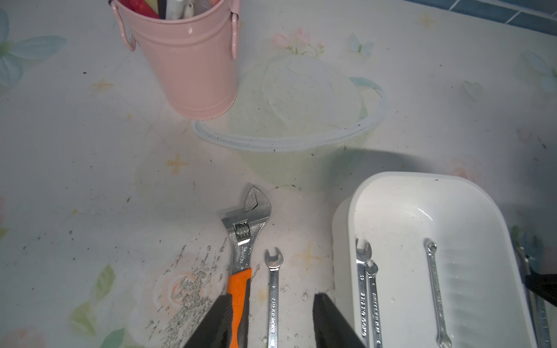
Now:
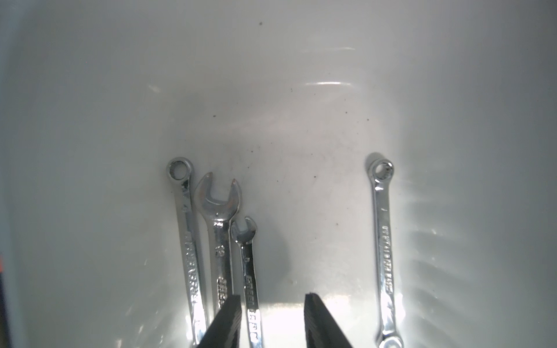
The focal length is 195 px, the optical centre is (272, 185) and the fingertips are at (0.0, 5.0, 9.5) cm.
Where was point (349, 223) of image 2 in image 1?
[418, 271]
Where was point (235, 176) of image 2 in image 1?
[366, 240]
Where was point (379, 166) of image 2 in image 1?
[430, 244]
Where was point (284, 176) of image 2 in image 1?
[388, 243]
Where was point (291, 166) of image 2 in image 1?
[391, 239]
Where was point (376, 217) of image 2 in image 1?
[430, 269]
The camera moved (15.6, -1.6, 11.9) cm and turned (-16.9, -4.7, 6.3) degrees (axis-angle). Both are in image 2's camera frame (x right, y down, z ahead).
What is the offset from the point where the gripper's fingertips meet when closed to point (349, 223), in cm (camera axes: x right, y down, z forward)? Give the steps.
Same point in image 1: (418, 271)
Lens distortion: small
Corrected for the turn = (418, 271) rotated by (16.9, 4.7, -6.3) degrees = (438, 195)
Parallax in x = 438 - 349 = 89 px
Pixels from centre = 438 - 272 = 166 px
Depth = (focal length * move right - pixels from centre * move ahead) / parallax = (195 * 15.6 - 166 * 11.9) / 89 = (3042 - 1975.4) / 89 = 1066.6 / 89 = 12.0 cm
Right of the camera = (x - centre x) * depth / focal length = (349 - 272) * 12.0 / 195 = 4.7 cm
Down from the camera = (y - centre y) * depth / focal length = (223 - 185) * 12.0 / 195 = 2.3 cm
From the fingertips = (right, down, depth) - fingertips = (4.7, 2.3, 12.0) - (0.0, 5.0, 9.5) = (4.7, -2.7, 2.5) cm
Between the fingers? no
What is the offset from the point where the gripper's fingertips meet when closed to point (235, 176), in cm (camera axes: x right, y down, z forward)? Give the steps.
Same point in image 1: (366, 240)
Lens distortion: small
Corrected for the turn = (366, 240) rotated by (16.9, 4.7, -6.3) degrees = (386, 171)
Parallax in x = 386 - 235 = 151 px
Pixels from centre = 386 - 272 = 114 px
Depth = (focal length * move right - pixels from centre * move ahead) / parallax = (195 * 15.6 - 114 * 11.9) / 151 = (3042 - 1356.6) / 151 = 1685.4 / 151 = 11.2 cm
Right of the camera = (x - centre x) * depth / focal length = (235 - 272) * 11.2 / 195 = -2.1 cm
Down from the camera = (y - centre y) * depth / focal length = (176 - 185) * 11.2 / 195 = -0.5 cm
From the fingertips = (right, down, depth) - fingertips = (-2.1, -0.5, 11.2) - (0.0, 5.0, 9.5) = (-2.1, -5.5, 1.7) cm
Between the fingers? no
